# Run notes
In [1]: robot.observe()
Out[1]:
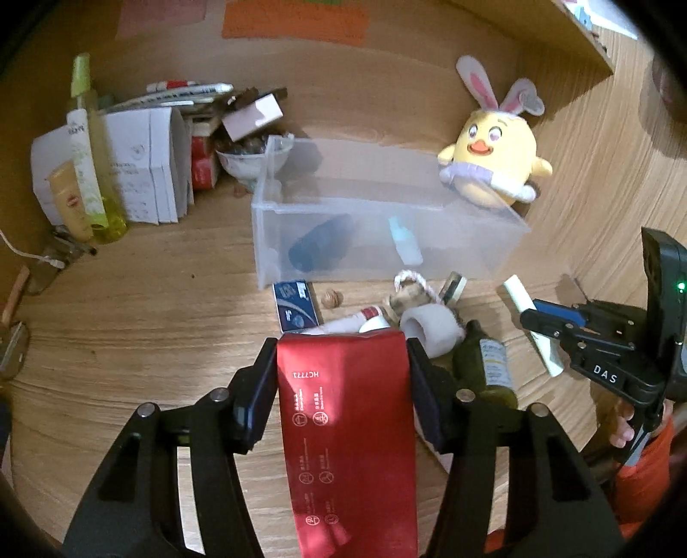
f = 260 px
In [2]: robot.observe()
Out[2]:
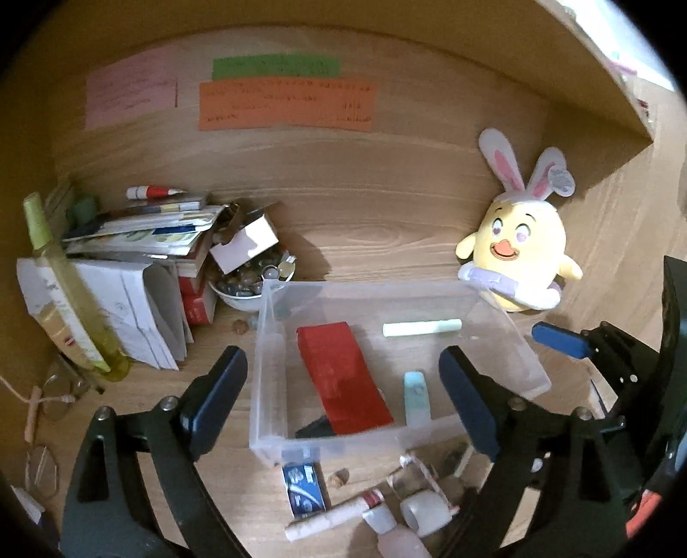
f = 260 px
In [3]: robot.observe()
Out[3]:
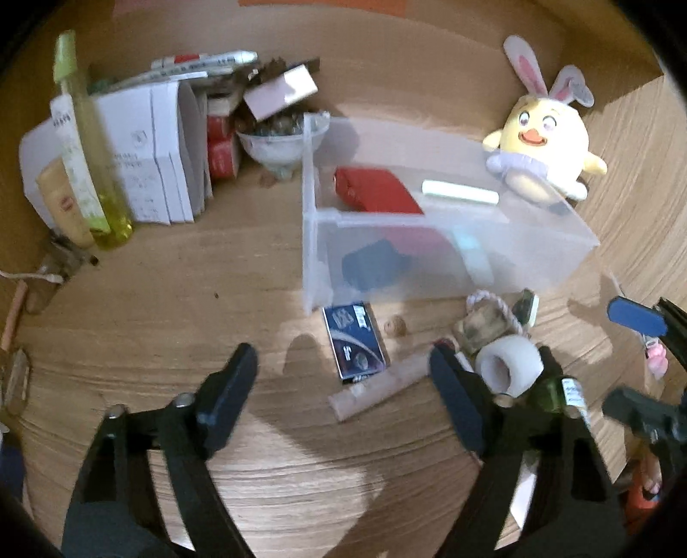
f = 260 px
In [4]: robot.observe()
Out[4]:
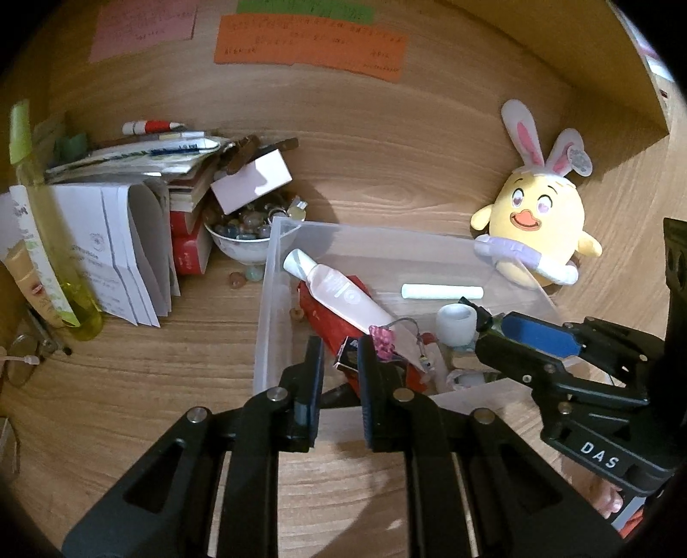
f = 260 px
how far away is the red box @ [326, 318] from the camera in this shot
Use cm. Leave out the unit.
19.8
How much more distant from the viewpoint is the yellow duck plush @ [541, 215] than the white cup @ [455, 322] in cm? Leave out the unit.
5.7
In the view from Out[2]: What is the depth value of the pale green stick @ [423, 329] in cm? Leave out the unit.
31.0
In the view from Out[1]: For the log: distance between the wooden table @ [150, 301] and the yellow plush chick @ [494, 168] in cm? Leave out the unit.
45.8
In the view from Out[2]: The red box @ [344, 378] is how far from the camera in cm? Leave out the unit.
22.9
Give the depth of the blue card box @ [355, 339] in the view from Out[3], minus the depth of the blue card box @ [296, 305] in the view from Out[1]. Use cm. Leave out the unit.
-4.2
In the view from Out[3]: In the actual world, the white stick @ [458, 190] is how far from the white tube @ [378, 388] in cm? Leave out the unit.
24.5
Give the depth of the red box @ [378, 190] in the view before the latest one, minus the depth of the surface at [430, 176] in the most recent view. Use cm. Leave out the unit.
-12.4
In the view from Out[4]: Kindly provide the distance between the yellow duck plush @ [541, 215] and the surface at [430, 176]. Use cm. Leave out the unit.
16.6
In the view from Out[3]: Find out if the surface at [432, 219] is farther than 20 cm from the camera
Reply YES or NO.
NO.
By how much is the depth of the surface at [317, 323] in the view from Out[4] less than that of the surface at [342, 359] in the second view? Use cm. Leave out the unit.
4.7
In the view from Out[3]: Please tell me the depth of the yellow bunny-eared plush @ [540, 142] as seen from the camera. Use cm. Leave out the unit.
25.5
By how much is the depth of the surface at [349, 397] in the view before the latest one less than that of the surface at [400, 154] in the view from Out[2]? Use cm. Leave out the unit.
19.5
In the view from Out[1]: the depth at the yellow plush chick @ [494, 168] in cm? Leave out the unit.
32.9
